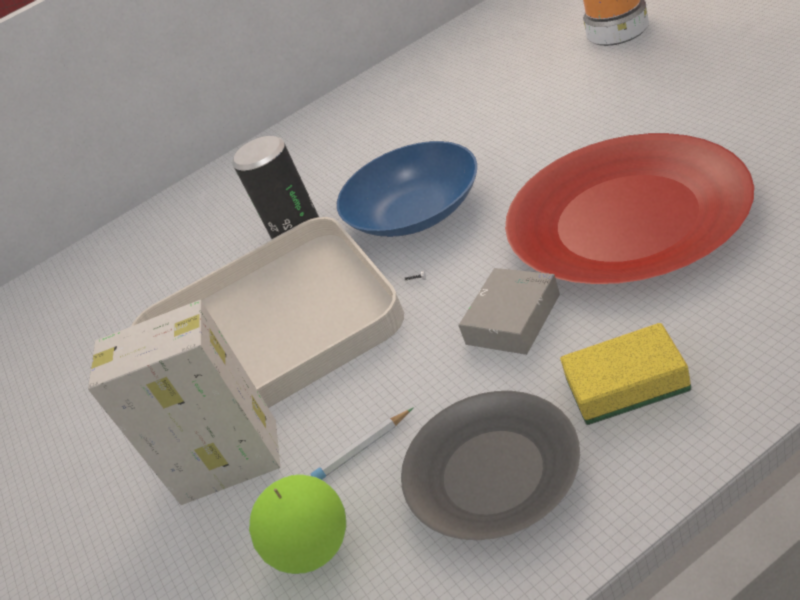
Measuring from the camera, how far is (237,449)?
77.0 cm

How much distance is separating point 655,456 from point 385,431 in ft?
0.772

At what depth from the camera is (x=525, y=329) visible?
79.2 centimetres

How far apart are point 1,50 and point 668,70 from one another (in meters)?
0.844

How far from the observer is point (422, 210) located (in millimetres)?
1026

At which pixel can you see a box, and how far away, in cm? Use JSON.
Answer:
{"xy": [510, 310], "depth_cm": 81.2}

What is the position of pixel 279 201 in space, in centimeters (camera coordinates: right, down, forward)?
(-14.2, -11.6, 102.3)

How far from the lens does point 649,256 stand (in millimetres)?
841

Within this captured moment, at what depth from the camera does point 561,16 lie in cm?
130.1

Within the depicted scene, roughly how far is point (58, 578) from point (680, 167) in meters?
0.733

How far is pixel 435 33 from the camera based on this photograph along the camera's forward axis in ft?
4.595

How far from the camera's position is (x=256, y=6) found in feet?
4.091

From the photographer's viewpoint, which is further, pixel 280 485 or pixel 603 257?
pixel 603 257

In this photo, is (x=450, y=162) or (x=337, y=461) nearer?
(x=337, y=461)

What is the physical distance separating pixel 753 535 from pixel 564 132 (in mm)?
780

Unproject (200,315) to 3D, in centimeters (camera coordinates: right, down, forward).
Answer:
(-16.7, 1.3, 72.7)

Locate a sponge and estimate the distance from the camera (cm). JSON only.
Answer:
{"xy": [626, 373], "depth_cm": 70.8}

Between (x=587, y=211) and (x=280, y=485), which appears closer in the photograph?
(x=280, y=485)

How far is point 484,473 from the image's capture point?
712mm
